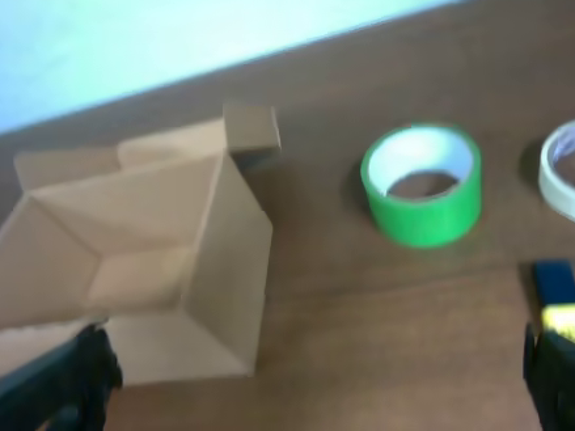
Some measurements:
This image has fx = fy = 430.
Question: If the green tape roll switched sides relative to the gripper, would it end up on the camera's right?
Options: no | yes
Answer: no

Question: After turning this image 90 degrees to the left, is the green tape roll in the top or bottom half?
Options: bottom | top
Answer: top

